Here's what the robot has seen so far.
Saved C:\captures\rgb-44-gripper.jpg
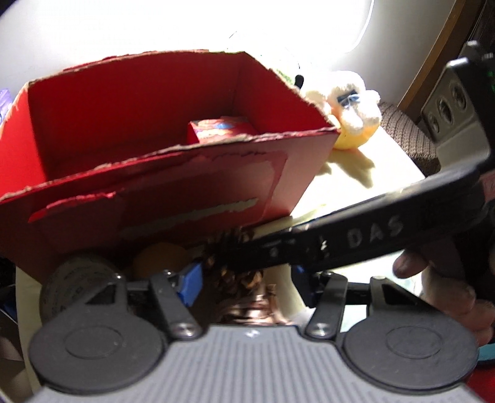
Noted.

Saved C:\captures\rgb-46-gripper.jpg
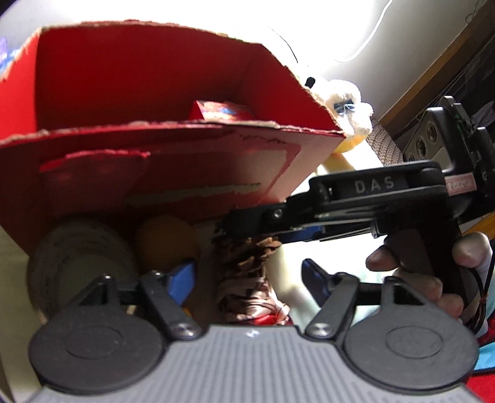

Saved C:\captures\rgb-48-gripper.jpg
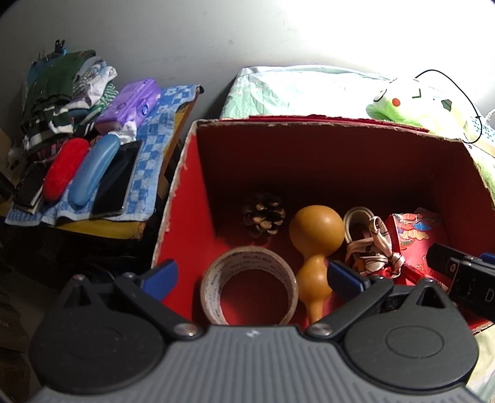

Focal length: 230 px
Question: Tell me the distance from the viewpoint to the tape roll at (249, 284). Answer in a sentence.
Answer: The tape roll at (249, 284) has a depth from the camera of 246 mm.

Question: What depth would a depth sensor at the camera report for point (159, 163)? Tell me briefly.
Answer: Point (159, 163) has a depth from the camera of 381 mm.

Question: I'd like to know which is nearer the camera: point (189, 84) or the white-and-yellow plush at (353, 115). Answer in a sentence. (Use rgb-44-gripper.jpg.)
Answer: Of point (189, 84) and the white-and-yellow plush at (353, 115), nearest the camera position is point (189, 84).

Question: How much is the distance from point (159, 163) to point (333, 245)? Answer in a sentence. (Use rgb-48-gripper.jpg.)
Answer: The real-world distance between point (159, 163) and point (333, 245) is approximately 318 mm.

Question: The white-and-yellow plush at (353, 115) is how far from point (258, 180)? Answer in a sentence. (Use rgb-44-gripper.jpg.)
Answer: The straight-line distance between point (258, 180) and the white-and-yellow plush at (353, 115) is 254 mm.

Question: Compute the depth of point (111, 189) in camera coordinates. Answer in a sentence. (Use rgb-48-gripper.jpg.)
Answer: By my estimate, point (111, 189) is 352 mm from the camera.

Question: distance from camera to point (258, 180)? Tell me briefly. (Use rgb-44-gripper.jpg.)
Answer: The depth of point (258, 180) is 186 mm.

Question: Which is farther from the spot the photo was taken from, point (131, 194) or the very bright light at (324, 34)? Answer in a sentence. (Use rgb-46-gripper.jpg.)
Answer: Seen from the camera, of point (131, 194) and the very bright light at (324, 34) the further one is the very bright light at (324, 34).

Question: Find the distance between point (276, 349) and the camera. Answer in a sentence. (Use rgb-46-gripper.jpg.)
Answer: The estimated depth of point (276, 349) from the camera is 54 mm.

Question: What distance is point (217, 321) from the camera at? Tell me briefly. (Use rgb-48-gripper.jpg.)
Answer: Along the camera's viewing axis, point (217, 321) is 183 mm out.

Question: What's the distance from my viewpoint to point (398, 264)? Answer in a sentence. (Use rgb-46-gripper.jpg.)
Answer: The estimated depth of point (398, 264) from the camera is 140 mm.

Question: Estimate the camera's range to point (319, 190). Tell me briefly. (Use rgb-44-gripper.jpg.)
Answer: Point (319, 190) appears at a camera distance of 326 mm.

